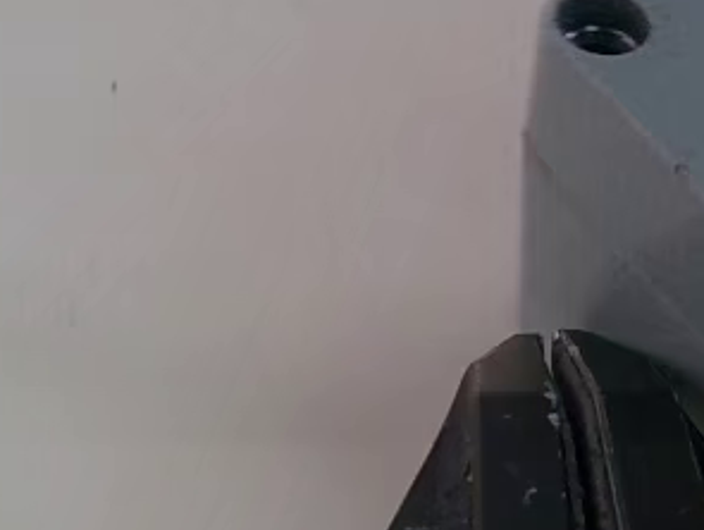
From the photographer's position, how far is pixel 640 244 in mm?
73

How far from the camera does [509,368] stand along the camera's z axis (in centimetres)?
8.3

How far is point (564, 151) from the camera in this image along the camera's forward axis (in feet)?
0.254

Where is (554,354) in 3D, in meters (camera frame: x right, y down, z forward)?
(0.019, 0.009, 0.088)

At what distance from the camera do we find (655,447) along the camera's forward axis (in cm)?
6.9

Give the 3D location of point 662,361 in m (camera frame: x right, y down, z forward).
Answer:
(0.026, 0.008, 0.076)

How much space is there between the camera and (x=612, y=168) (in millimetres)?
72

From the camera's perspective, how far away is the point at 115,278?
0.130m

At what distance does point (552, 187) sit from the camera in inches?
3.25

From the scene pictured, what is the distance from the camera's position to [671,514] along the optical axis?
0.209ft

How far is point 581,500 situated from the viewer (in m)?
0.068
